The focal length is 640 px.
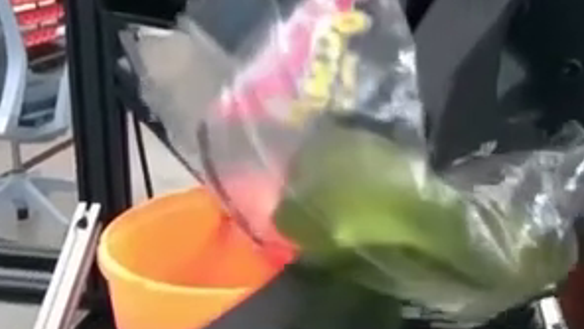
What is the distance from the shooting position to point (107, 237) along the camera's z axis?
0.454 meters

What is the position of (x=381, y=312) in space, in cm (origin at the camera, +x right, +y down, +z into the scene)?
(1.2, 2.0, 8.6)

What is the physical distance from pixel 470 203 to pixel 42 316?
0.538 m

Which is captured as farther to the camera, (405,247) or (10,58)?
(10,58)

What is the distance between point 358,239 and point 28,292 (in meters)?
0.632

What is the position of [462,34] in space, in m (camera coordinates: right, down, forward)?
(0.027, -0.020, 0.097)

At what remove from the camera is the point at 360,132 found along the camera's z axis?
0.073 meters

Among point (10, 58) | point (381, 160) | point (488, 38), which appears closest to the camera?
point (381, 160)

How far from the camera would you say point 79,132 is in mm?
577

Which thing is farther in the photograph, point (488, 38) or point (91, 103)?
point (91, 103)

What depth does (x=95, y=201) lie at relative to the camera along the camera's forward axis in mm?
595

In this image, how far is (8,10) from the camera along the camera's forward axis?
217.0cm

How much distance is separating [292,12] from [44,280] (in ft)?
2.092

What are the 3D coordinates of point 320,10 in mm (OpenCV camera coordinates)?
(4, -19, 80)

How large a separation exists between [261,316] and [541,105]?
0.095 m

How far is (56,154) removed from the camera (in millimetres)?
3295

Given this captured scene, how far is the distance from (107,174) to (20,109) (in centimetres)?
193.1

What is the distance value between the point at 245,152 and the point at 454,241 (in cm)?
2.7

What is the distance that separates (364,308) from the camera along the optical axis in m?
0.075

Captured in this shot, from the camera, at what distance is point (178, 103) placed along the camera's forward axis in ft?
0.287

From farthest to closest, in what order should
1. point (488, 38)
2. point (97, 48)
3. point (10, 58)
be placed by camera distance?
point (10, 58) → point (97, 48) → point (488, 38)

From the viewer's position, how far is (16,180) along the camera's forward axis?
2708 mm

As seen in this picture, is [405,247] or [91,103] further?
[91,103]
